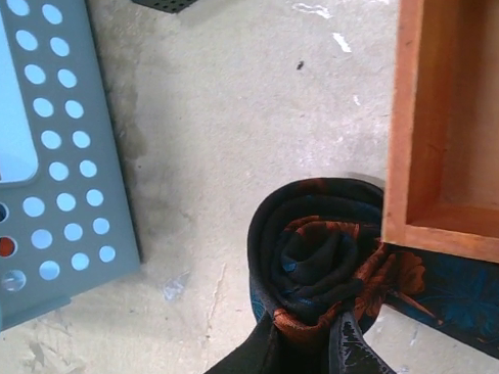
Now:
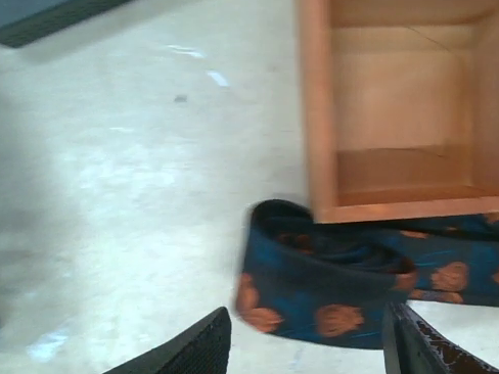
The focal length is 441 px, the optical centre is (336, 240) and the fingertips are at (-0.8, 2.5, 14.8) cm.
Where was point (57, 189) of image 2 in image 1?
[190, 150]
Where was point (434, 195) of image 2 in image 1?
out of view
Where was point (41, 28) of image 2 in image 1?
out of view
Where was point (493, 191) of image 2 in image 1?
out of view
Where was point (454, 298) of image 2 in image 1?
out of view
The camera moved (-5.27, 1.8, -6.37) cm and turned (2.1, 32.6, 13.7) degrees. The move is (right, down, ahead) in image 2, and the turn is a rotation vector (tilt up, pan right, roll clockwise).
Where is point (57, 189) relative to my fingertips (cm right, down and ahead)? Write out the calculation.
Match in image 1: (190, 150)
Lens distortion: small
Corrected for the turn = (190, 150) rotated by (-2.1, -32.6, -13.7) degrees = (-232, 222)
Parallax in x = -232 - 57 = -289 px
Pixels from centre = -232 - 336 = -568 px
Depth = (focal length · move right - pixels from centre · move ahead) / parallax = (441 · (-5.27) - (-568) · (-6.37)) / (-289) = (-2324.07 - 3618.16) / (-289) = -5942.23 / (-289) = 20.6 cm
Right of the camera ≈ -13.2 cm
Down from the camera ≈ -2.4 cm
From the fingertips = (right, down, depth) - fingertips = (-13.2, -2.4, 20.6) - (-0.8, 2.5, 14.8) = (-12.4, -4.9, 5.8) cm
If I closed now, would that point be between the fingertips? no
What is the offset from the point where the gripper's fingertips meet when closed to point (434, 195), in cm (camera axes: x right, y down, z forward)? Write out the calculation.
Match in image 1: out of view, so can't triangulate
Estimated depth ≈ 20.6 cm
Right of the camera = (x - centre x) · depth / focal length = (434 - 336) · 20.6 / 441 = 4.6 cm
Down from the camera = (y - centre y) · depth / focal length = (195 - 240) · 20.6 / 441 = -2.1 cm
From the fingertips = (right, down, depth) - fingertips = (4.6, -2.1, 20.6) - (-0.8, 2.5, 14.8) = (5.4, -4.6, 5.8) cm
If I closed now, would that point be between the fingertips? no
